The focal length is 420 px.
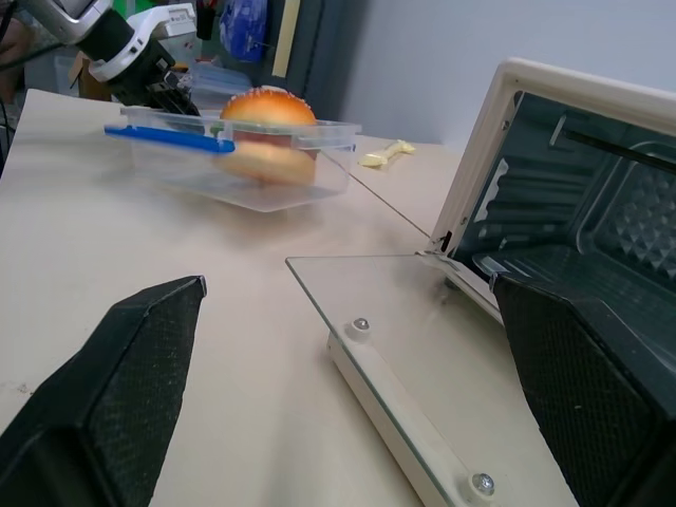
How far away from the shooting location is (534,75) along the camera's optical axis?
0.265 metres

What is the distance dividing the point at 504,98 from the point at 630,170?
187 millimetres

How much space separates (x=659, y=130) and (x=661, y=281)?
0.218 metres

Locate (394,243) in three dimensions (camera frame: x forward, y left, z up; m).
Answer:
(0.429, -0.064, 0.009)

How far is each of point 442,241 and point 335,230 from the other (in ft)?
0.390

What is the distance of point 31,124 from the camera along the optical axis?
479mm

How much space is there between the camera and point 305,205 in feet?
1.528

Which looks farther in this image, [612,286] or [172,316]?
[612,286]

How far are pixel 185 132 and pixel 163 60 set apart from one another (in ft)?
0.419

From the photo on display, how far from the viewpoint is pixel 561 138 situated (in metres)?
0.327

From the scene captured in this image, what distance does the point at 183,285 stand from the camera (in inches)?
3.46

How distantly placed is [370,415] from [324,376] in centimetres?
3.6

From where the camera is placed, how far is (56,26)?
345 mm

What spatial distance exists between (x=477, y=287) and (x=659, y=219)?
0.210 m

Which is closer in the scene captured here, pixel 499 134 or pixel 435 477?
pixel 435 477

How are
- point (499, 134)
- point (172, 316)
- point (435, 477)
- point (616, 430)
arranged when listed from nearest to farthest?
point (616, 430) < point (172, 316) < point (435, 477) < point (499, 134)

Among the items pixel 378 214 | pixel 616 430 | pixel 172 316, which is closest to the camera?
pixel 616 430

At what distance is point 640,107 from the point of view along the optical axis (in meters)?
0.224

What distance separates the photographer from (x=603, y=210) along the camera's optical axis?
40.9 centimetres

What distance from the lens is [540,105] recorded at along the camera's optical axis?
0.298 m

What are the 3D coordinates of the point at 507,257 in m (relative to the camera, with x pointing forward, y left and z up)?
(0.369, -0.156, -0.004)

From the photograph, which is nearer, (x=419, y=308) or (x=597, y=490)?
(x=597, y=490)

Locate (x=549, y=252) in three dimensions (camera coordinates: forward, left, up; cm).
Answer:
(40.4, -21.3, -0.1)
